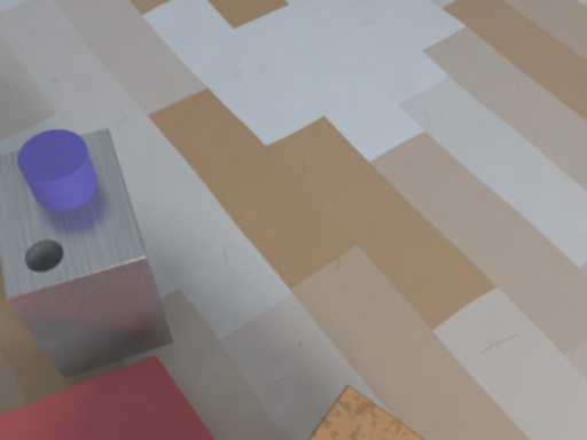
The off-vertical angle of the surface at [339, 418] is 90°.
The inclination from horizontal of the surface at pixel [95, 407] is 29°.
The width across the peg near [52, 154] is 2 centimetres.
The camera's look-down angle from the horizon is 56°.
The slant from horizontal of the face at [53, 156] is 0°.
